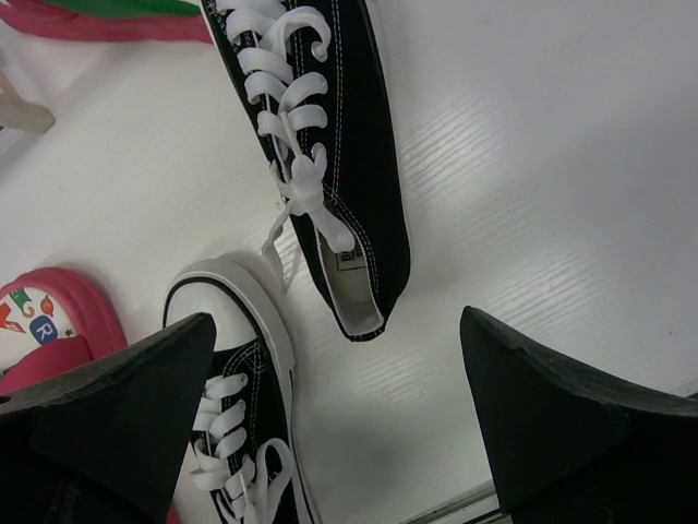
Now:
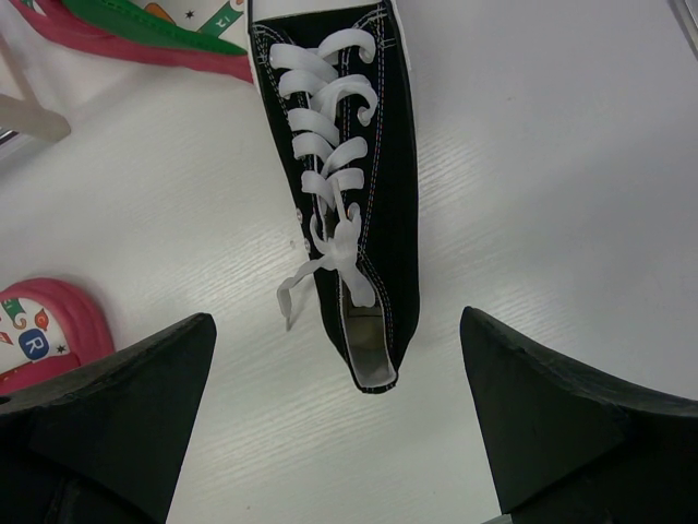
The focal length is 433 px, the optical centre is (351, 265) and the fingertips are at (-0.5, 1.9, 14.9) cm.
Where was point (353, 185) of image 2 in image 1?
[314, 123]
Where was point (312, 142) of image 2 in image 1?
[263, 81]
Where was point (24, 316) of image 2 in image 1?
[31, 304]
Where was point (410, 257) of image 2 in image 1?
[391, 198]
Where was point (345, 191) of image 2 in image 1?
[304, 130]
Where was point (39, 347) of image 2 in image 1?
[49, 333]
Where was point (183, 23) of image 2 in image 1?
out of view
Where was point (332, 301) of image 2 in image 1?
[313, 253]
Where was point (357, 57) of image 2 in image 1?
out of view
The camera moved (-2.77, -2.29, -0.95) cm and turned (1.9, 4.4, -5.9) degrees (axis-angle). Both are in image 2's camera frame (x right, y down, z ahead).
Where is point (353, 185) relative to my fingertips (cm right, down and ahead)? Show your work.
In image 1: (314, 123)
Lens distortion: small
Without the rotation = (314, 123) rotated by (-1.9, -4.4, 5.9) degrees = (295, 133)
Disparity in x = 295 − 353 = -58 px
Pixels from centre = 295 − 351 = -56 px
Depth = (focal length × move right − pixels from centre × move ahead) ÷ disparity = (433 × (-2.77) − (-56) × (-0.95)) ÷ (-58) = (-1199.41 − 53.2) ÷ (-58) = -1252.61 ÷ (-58) = 21.6 cm
Right of the camera = (x − centre x) × depth ÷ focal length = (353 − 351) × 21.6 ÷ 433 = 0.1 cm
Down from the camera = (y − centre y) × depth ÷ focal length = (185 − 265) × 21.6 ÷ 433 = -4.0 cm
Offset = (right, down, depth) − fingertips = (0.1, -4.0, 21.6) − (-0.5, 1.9, 14.9) = (0.6, -5.9, 6.7) cm
Between the fingers? no
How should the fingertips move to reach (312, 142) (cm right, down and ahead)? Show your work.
In image 1: (263, 81)
Lens distortion: small
Without the rotation = (263, 81) rotated by (-1.9, -4.4, 5.9) degrees = (248, 85)
Disparity in x = 248 − 312 = -64 px
Pixels from centre = 248 − 351 = -103 px
Depth = (focal length × move right − pixels from centre × move ahead) ÷ disparity = (433 × (-2.77) − (-103) × (-0.95)) ÷ (-64) = (-1199.41 − 97.85) ÷ (-64) = -1297.26 ÷ (-64) = 20.3 cm
Right of the camera = (x − centre x) × depth ÷ focal length = (312 − 351) × 20.3 ÷ 433 = -1.8 cm
Down from the camera = (y − centre y) × depth ÷ focal length = (142 − 265) × 20.3 ÷ 433 = -5.8 cm
Offset = (right, down, depth) − fingertips = (-1.8, -5.8, 20.3) − (-0.5, 1.9, 14.9) = (-1.3, -7.7, 5.4) cm
Between the fingers? no
